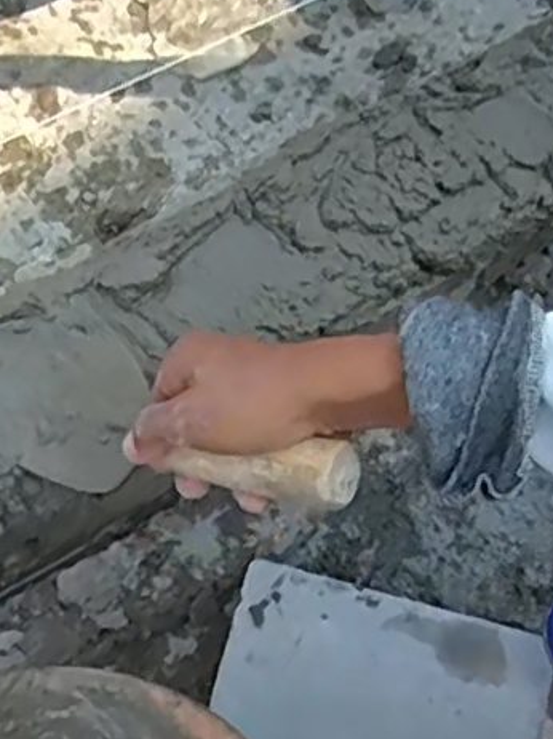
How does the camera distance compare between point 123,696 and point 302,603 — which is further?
point 302,603

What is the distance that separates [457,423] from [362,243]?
0.801 feet

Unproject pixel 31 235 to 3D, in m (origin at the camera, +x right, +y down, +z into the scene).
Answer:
(-0.245, -0.134, 0.895)

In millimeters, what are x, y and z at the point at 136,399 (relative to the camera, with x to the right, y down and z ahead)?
(-83, 17, 535)

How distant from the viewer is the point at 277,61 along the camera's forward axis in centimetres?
98.8

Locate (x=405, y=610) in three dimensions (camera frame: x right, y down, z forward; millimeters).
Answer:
(100, 186, 692)

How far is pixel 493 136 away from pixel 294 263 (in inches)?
6.65

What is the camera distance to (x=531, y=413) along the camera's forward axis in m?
0.38

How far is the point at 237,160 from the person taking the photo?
3.043 ft

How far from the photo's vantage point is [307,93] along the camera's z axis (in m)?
0.96

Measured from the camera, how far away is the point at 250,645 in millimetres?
706

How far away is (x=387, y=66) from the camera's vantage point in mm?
939

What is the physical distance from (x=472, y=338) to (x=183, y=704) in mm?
283

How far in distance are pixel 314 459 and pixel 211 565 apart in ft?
1.20

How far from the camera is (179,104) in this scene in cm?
96.5

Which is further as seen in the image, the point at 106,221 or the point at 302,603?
the point at 106,221

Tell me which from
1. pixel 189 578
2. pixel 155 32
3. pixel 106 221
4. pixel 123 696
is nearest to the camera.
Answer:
pixel 123 696

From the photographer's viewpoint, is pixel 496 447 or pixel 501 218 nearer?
pixel 496 447

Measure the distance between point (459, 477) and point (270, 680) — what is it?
1.167ft

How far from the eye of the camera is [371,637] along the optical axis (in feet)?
2.27

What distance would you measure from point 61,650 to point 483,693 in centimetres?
33.7

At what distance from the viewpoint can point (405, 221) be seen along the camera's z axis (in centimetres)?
60.8

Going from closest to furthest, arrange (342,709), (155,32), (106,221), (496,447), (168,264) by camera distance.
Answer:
(496,447)
(168,264)
(342,709)
(106,221)
(155,32)
